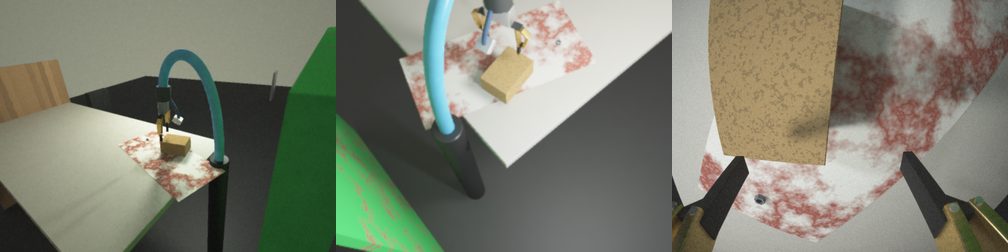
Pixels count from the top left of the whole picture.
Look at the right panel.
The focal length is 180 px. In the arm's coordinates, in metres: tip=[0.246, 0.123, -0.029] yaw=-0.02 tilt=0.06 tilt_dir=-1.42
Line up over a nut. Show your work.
Nut: pixel (760, 201)
Going straight down, the gripper lands at: (823, 136)
Offset right in the picture ≈ -0.112 m
Offset up in the picture ≈ -0.152 m
Picture right, in the arm's axes = (cos(yaw), sin(yaw)) = (cos(-0.02), sin(-0.02)) = (1.000, -0.020)
Picture up, in the arm's axes = (-sin(yaw), cos(yaw)) = (0.020, 1.000)
Move = offset right · picture right + offset up · picture up = -0.112 · (1.000, -0.020) + (-0.152) · (0.020, 1.000) = (-0.115, -0.150) m
Target = tip + move = (0.246, 0.123) + (-0.115, -0.150) = (0.131, -0.027) m
Length of the move = √((-0.115)² + (-0.150)²) = 0.189 m
Lined up before moving (within 0.02 m)? 0.189 ≥ 0.02, so no
